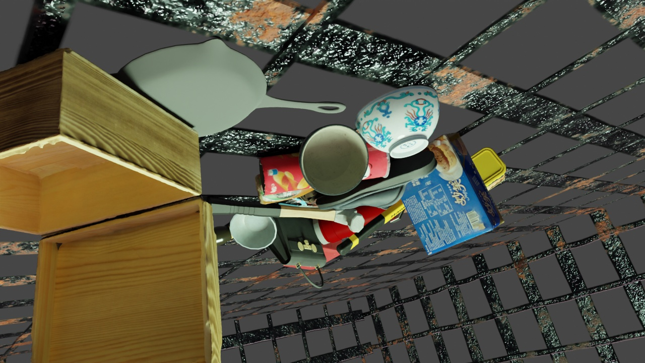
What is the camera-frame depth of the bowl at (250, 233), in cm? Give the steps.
Edge pixels: (229, 231), (276, 231)
Real size across the view ~ 10.7 cm
Size in the image = 276 - 229 = 47 px
Focal length ~ 460 px
Depth = focal length * real size / size in the image = 460 * 10.7 / 47 = 104.7 cm
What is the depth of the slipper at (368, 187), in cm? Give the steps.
Edge pixels: (316, 204), (434, 157)
Real size across the view ~ 25.7 cm
Size in the image = sqrt((434 - 316)**2 + (204 - 157)**2) = 127 px
Depth = focal length * real size / size in the image = 460 * 25.7 / 127 = 93.1 cm
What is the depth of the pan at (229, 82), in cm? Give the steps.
Edge pixels: (115, 75), (344, 109)
Real size across the view ~ 31.2 cm
Size in the image = sqrt((344 - 115)**2 + (109 - 75)**2) = 232 px
Depth = focal length * real size / size in the image = 460 * 31.2 / 232 = 61.9 cm
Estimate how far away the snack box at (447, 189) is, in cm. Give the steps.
Edge pixels: (429, 143), (472, 239)
Real size across the view ~ 21.3 cm
Size in the image = sqrt((472 - 429)**2 + (239 - 143)**2) = 105 px
Depth = focal length * real size / size in the image = 460 * 21.3 / 105 = 93.3 cm
